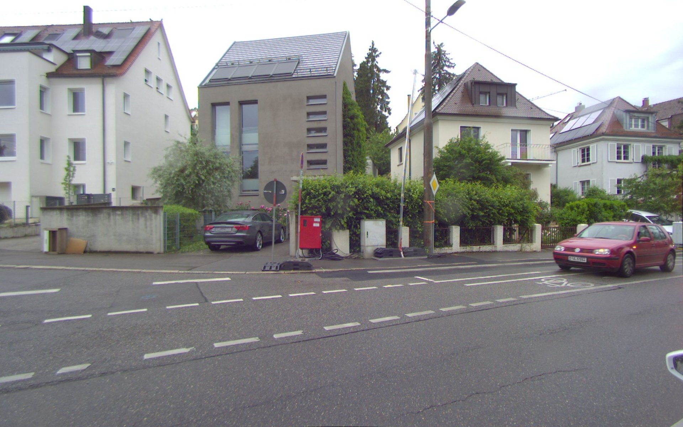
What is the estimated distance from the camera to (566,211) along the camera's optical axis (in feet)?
59.9

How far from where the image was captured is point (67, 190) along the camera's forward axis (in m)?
19.7

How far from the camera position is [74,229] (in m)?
11.8

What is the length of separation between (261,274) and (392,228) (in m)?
6.10

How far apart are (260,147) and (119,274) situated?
1227 cm

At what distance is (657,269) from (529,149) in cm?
1675

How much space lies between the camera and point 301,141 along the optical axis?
1858 centimetres

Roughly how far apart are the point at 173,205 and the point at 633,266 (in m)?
14.5

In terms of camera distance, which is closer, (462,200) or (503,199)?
(462,200)

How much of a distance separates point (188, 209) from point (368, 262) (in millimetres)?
7178

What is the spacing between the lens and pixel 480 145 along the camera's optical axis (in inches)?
789

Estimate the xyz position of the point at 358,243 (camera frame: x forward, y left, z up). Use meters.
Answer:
(11.62, -0.49, -0.87)

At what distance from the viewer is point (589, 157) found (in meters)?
32.0

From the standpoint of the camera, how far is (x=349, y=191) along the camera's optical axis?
37.4 ft

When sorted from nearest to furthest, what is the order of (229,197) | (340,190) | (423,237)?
(340,190), (423,237), (229,197)

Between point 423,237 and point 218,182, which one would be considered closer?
point 423,237

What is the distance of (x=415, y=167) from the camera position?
89.7ft

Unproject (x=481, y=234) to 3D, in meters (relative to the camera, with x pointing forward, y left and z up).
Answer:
(14.93, -5.88, -0.74)

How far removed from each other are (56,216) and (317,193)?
28.9 feet

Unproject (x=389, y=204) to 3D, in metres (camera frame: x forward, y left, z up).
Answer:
(12.29, -1.59, 0.41)

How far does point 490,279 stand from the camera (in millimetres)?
8159

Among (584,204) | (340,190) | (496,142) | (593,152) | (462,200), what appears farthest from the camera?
(593,152)

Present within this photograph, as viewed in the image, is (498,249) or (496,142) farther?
(496,142)
